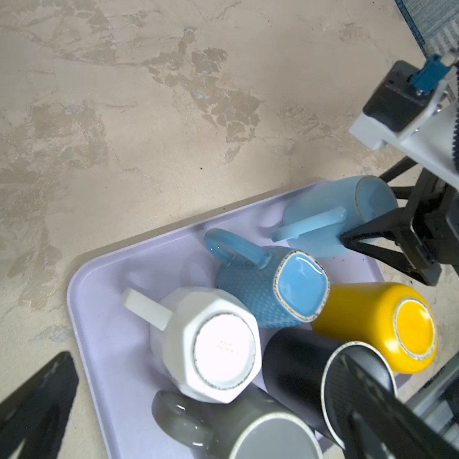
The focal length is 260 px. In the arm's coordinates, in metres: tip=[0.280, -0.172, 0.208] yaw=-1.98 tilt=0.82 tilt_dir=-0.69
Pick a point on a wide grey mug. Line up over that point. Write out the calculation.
Wide grey mug: pixel (244, 429)
Spot straight below the gripper: (172, 342)
Error right in the picture: about 0.047 m
Error up in the picture: about -0.047 m
Picture right, in the arm's axes = (cos(yaw), sin(yaw)) = (cos(-1.98), sin(-1.98)) = (-0.398, -0.917)
Picture up, in the arm's axes = (-sin(yaw), cos(yaw)) = (0.917, -0.398)
Move = error right * picture right + error up * picture up = 0.047 * (-0.398, -0.917) + (-0.047) * (0.917, -0.398) = (-0.062, -0.024) m
New position = tip + move = (0.280, -0.172) + (-0.062, -0.024) = (0.218, -0.196) m
Length of the move = sqrt((-0.062)^2 + (-0.024)^2) = 0.066 m
Lined up before the move (within 0.02 m)? 0.066 >= 0.02, so no
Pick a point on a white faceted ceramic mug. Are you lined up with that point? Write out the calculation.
White faceted ceramic mug: pixel (205, 341)
Spot straight below the gripper: (172, 342)
Error right in the picture: about 0.020 m
Error up in the picture: about 0.001 m
Picture right, in the arm's axes = (cos(yaw), sin(yaw)) = (cos(-1.98), sin(-1.98)) = (-0.398, -0.917)
Picture up, in the arm's axes = (-sin(yaw), cos(yaw)) = (0.917, -0.398)
Move = error right * picture right + error up * picture up = 0.020 * (-0.398, -0.917) + 0.001 * (0.917, -0.398) = (-0.007, -0.019) m
New position = tip + move = (0.280, -0.172) + (-0.007, -0.019) = (0.273, -0.191) m
Length of the move = sqrt((-0.007)^2 + (-0.019)^2) = 0.02025 m
Lined up (within 0.02 m)? 0.02025 >= 0.02, so no
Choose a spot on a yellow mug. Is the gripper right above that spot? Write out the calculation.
Yellow mug: pixel (381, 314)
Spot straight below the gripper: (172, 342)
Error right in the picture: about 0.198 m
Error up in the picture: about 0.015 m
Picture right, in the arm's axes = (cos(yaw), sin(yaw)) = (cos(-1.98), sin(-1.98)) = (-0.398, -0.917)
Picture up, in the arm's axes = (-sin(yaw), cos(yaw)) = (0.917, -0.398)
Move = error right * picture right + error up * picture up = 0.198 * (-0.398, -0.917) + 0.015 * (0.917, -0.398) = (-0.065, -0.188) m
New position = tip + move = (0.280, -0.172) + (-0.065, -0.188) = (0.215, -0.360) m
Length of the move = sqrt((-0.065)^2 + (-0.188)^2) = 0.199 m
Lined up (within 0.02 m)? 0.199 >= 0.02, so no
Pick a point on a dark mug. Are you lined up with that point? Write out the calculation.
Dark mug: pixel (300, 356)
Spot straight below the gripper: (172, 342)
Error right in the picture: about 0.129 m
Error up in the picture: about -0.019 m
Picture right, in the arm's axes = (cos(yaw), sin(yaw)) = (cos(-1.98), sin(-1.98)) = (-0.398, -0.917)
Picture up, in the arm's axes = (-sin(yaw), cos(yaw)) = (0.917, -0.398)
Move = error right * picture right + error up * picture up = 0.129 * (-0.398, -0.917) + (-0.019) * (0.917, -0.398) = (-0.069, -0.111) m
New position = tip + move = (0.280, -0.172) + (-0.069, -0.111) = (0.211, -0.283) m
Length of the move = sqrt((-0.069)^2 + (-0.111)^2) = 0.131 m
Lined up (within 0.02 m)? 0.131 >= 0.02, so no
